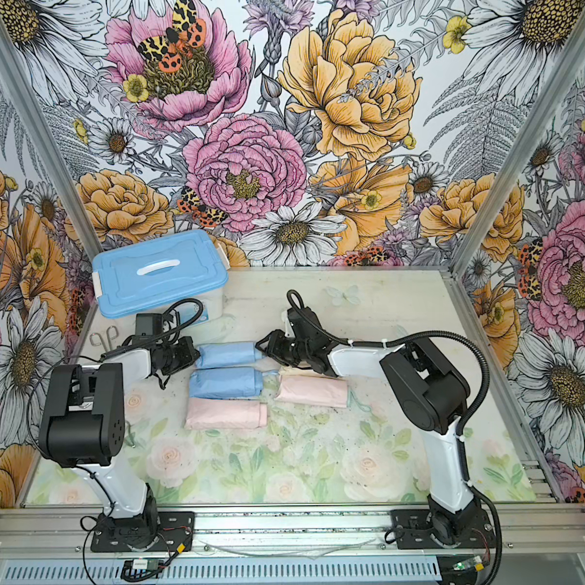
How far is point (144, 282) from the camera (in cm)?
96.8
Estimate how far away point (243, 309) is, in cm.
113.4
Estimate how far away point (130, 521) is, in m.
0.639
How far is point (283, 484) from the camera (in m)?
0.820
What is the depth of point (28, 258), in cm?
88.2
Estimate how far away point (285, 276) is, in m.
1.247
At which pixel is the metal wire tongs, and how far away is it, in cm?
(111, 326), 107.9 cm
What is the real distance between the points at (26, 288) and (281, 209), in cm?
70.2
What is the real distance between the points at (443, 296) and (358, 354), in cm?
64.4
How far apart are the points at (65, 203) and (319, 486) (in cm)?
98.8
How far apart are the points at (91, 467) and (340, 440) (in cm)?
56.0
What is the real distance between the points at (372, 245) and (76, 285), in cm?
93.5
